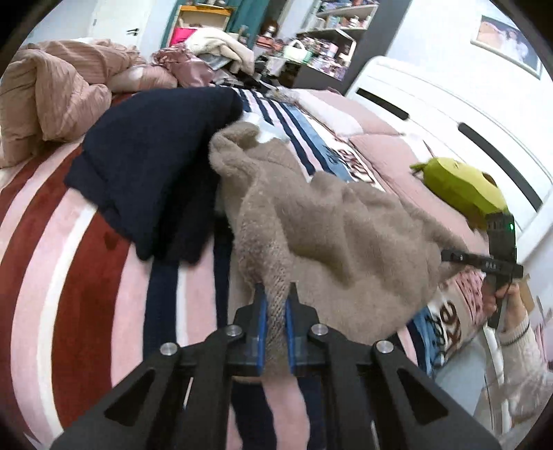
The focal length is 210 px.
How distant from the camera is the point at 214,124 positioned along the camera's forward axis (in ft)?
0.693

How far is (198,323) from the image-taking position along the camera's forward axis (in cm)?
18.1

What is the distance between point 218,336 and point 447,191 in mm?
718

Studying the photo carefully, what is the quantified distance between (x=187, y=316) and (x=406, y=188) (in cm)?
63.0

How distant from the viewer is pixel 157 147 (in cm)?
19.4

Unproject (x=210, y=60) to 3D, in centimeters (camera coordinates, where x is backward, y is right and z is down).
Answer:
(-117.5, -50.2, -135.0)

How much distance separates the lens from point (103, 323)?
5.39 inches

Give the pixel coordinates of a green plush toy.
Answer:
(463, 187)

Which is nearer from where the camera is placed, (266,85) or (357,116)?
(357,116)

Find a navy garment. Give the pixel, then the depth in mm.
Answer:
(152, 166), 189 mm

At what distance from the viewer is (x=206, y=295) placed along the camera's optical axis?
8.08 inches

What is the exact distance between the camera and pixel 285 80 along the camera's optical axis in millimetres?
1303

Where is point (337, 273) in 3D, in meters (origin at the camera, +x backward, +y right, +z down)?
(-0.186, 0.057, 0.036)

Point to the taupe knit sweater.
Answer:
(332, 235)

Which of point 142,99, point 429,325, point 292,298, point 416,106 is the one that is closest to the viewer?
point 292,298

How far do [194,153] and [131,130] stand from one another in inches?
4.50

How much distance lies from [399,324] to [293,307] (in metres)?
0.185

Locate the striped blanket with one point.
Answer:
(69, 277)

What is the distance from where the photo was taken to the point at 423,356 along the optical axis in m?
0.230

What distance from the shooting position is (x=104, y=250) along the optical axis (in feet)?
0.606

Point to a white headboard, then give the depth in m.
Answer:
(432, 114), 0.718 m

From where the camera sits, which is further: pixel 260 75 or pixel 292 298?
pixel 260 75
